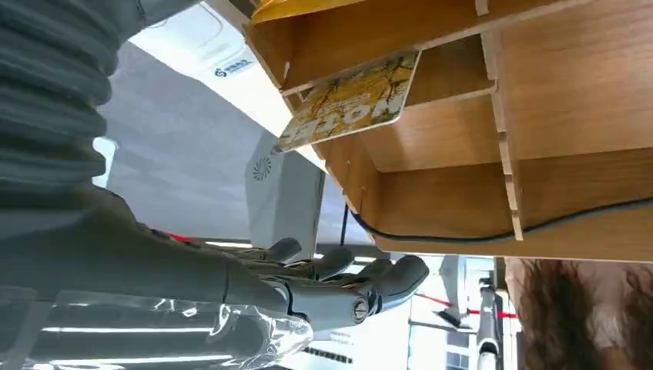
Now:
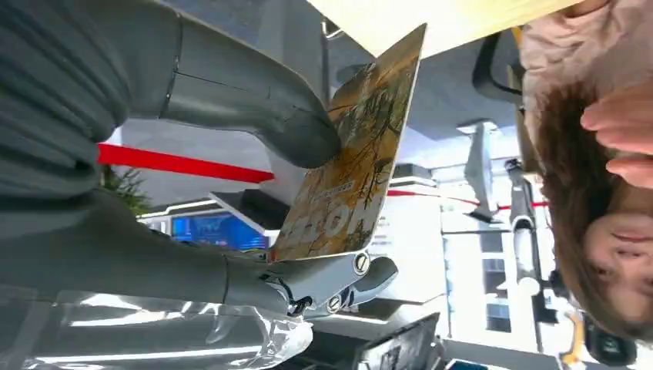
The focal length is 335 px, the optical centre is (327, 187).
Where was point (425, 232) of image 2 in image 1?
[393, 319]
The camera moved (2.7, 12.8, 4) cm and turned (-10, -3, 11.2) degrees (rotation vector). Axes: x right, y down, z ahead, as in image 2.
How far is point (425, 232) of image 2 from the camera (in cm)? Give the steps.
In image 1: (393, 319)
Lens distortion: small
With the camera's turn undone = (393, 319) rotated by (10, 3, -11.2) degrees = (426, 241)
Disparity in y = 241 - 232 = 9 px, too small to triangulate
Depth by eye: about 458.8 cm
